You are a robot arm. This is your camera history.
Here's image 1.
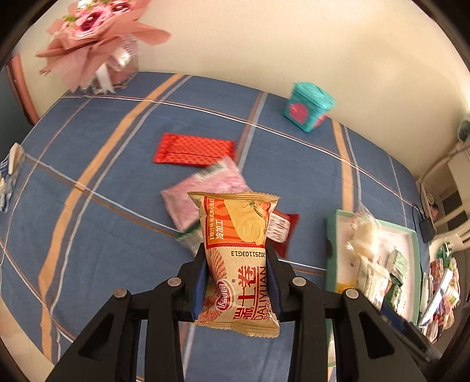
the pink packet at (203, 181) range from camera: 212 millimetres
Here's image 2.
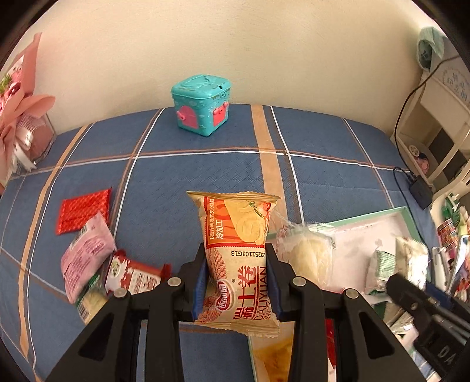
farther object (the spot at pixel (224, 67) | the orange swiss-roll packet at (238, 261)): The spot at pixel (224, 67)
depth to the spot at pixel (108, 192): 210 millimetres
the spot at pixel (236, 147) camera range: 268 millimetres
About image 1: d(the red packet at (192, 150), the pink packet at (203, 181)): 76 millimetres
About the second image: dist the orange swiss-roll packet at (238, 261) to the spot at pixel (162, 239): 129 millimetres
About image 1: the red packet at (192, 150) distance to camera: 259 millimetres
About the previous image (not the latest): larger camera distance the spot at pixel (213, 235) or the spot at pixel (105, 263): The spot at pixel (105, 263)
